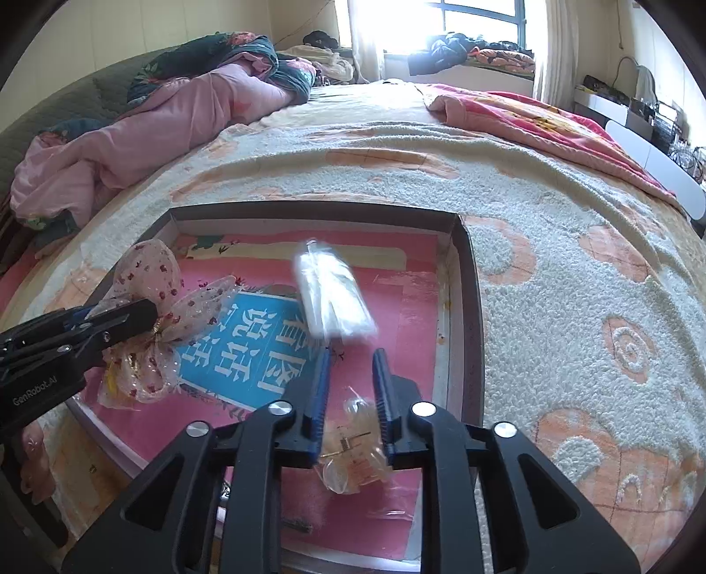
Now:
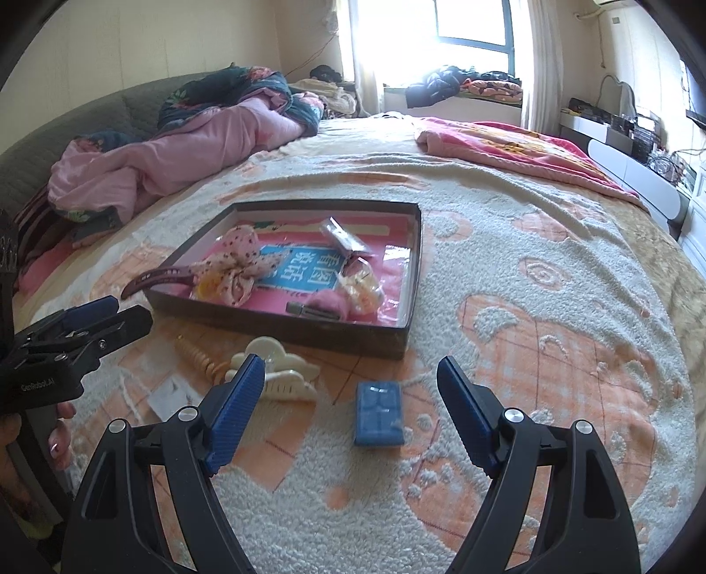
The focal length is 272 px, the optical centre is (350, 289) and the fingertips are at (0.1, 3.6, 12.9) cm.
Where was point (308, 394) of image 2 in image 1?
out of view
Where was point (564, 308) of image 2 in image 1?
[651, 415]
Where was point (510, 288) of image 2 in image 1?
[597, 390]
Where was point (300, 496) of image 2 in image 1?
out of view
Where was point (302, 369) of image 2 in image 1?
out of view
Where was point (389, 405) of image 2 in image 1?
out of view
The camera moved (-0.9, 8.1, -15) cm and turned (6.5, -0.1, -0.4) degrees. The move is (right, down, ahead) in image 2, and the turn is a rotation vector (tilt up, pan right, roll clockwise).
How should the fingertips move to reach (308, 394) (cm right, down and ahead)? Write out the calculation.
Same point in image 1: out of view, so can't triangulate
Estimated depth ≈ 17.9 cm
Right of the camera ≈ -3.0 cm
Down from the camera ≈ 7.3 cm
From the fingertips = (right, down, depth) − fingertips = (-3.0, 7.3, 17.9) − (0.1, 3.6, 12.9) = (-3.1, 3.7, 5.0) cm
Between the fingers? no
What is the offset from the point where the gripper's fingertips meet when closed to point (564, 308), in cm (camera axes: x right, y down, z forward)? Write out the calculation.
Same point in image 1: (651, 415)
Lens distortion: too large to triangulate
Estimated depth ≈ 21.9 cm
Right of the camera ≈ 22.5 cm
Down from the camera ≈ 2.0 cm
From the fingertips = (right, down, depth) − fingertips = (22.5, 2.0, 21.9) − (0.1, 3.6, 12.9) = (22.4, -1.6, 9.0) cm
Between the fingers? no
